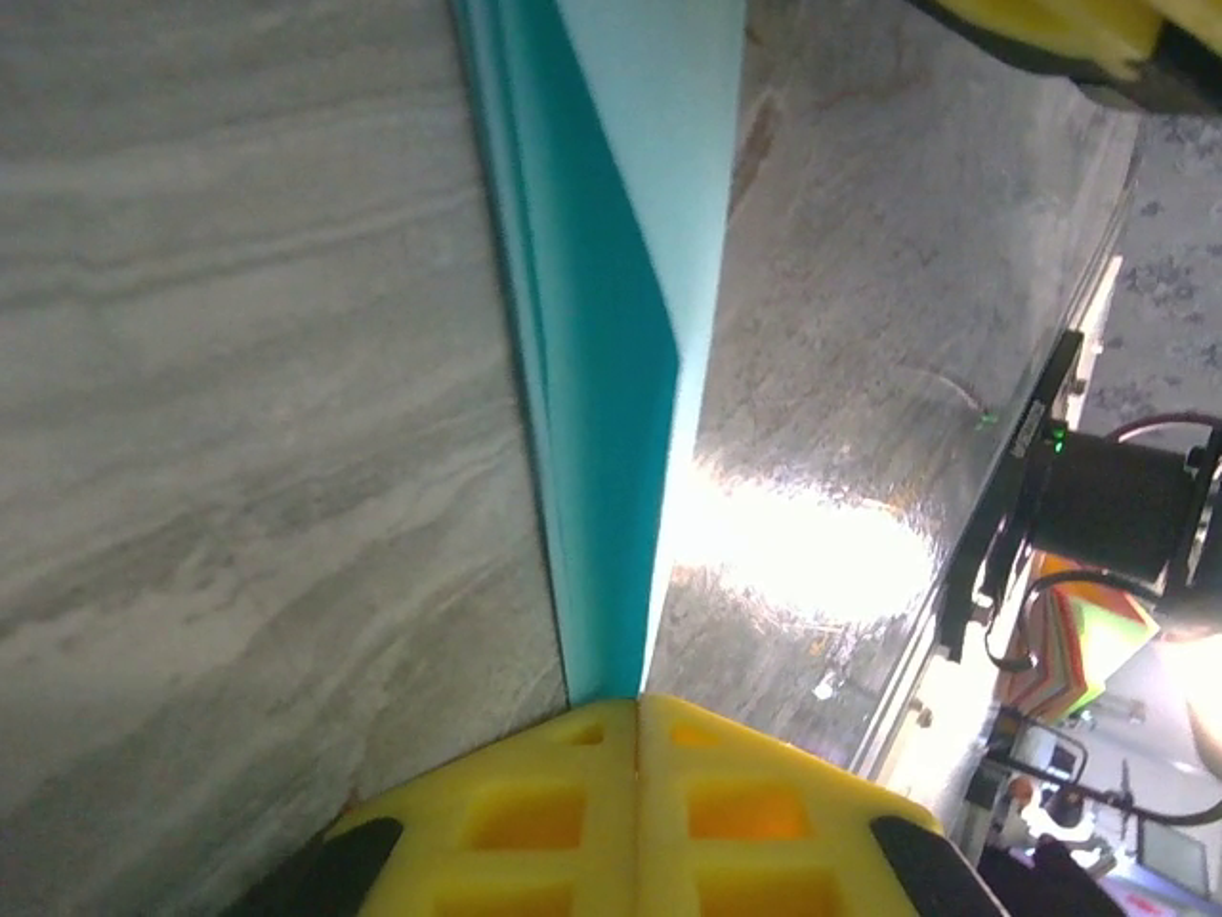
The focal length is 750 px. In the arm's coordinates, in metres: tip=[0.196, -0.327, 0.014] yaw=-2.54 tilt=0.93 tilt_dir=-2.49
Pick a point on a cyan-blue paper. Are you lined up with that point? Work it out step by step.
Cyan-blue paper: at (604, 96)
Where the gripper would land if lowered vertically: (596, 722)
Offset right in the picture ≈ -0.003 m
Offset up in the picture ≈ 0.073 m
Picture right, in the arm's axes = (cos(yaw), sin(yaw)) = (cos(-2.54), sin(-2.54)) = (-0.824, -0.566)
Picture up, in the arm's axes = (-sin(yaw), cos(yaw)) = (0.566, -0.824)
Move = offset right × picture right + offset up × picture up = -0.003 × (-0.824, -0.566) + 0.073 × (0.566, -0.824) = (0.044, -0.058) m
Target = tip + move = (0.196, -0.327) + (0.044, -0.058) = (0.240, -0.385) m
Length of the move = √(0.044² + (-0.058)²) = 0.073 m
Lined up (within 0.02 m)? 0.073 ≥ 0.02, so no
